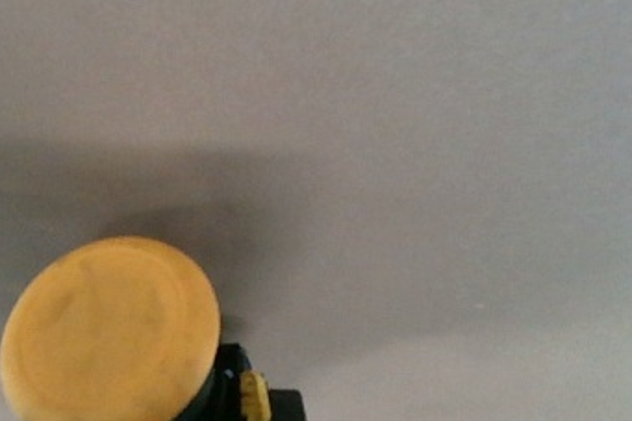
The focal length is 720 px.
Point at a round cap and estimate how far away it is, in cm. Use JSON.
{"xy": [110, 344], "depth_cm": 11.3}
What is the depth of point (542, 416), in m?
0.206
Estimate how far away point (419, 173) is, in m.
0.131
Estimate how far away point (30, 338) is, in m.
0.116
